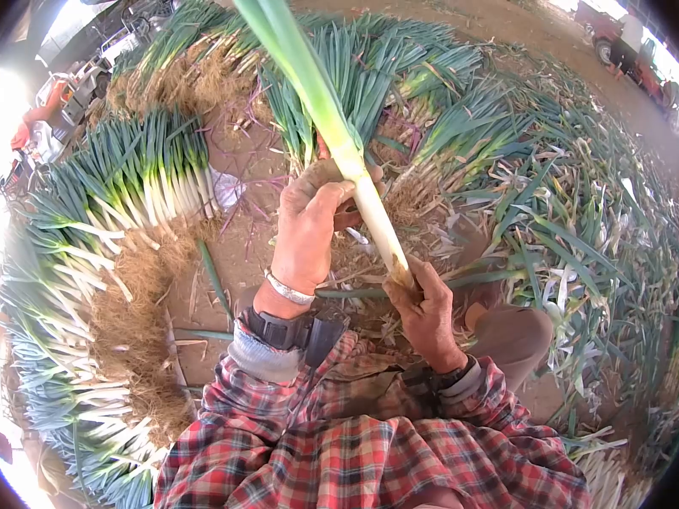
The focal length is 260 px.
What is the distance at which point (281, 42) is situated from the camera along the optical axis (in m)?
0.152

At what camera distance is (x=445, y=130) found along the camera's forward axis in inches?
36.55

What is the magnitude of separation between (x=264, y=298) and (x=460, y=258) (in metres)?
0.818

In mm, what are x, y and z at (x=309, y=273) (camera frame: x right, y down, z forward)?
(-27, 18, 237)

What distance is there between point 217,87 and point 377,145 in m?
0.945

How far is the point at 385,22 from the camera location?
109.1 centimetres

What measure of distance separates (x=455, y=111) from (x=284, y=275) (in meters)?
1.111

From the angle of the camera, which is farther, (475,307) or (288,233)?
(475,307)

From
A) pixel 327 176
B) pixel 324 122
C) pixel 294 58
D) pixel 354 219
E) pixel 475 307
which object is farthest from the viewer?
pixel 475 307

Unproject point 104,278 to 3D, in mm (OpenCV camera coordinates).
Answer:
(-851, 91, 658)

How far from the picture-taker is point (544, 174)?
80.0 centimetres

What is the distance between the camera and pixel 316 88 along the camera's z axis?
18.1 centimetres

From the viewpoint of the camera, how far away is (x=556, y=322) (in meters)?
0.692

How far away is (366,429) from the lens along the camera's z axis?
21.0 cm

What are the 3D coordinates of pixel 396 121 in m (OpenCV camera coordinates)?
(0.254, -0.589, 1.030)

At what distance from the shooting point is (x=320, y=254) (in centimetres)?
23.1

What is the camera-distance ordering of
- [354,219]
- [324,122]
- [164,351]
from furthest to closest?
[164,351]
[354,219]
[324,122]

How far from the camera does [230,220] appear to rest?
1016mm

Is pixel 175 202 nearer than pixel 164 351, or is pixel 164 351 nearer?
pixel 164 351

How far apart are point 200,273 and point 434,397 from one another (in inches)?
37.31

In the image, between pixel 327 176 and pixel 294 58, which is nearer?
pixel 294 58

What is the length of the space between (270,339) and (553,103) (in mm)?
1975

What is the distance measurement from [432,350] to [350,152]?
24.4 cm
